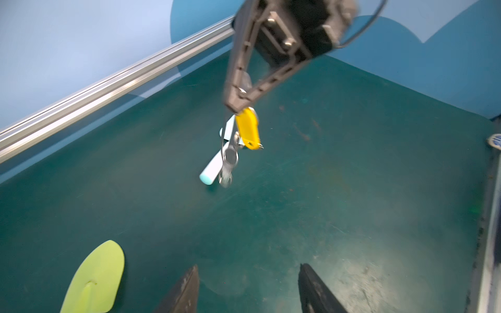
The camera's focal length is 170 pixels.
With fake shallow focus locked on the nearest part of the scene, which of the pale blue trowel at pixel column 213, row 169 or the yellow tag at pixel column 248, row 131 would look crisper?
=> the yellow tag
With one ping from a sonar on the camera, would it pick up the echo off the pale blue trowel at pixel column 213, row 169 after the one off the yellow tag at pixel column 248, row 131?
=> yes
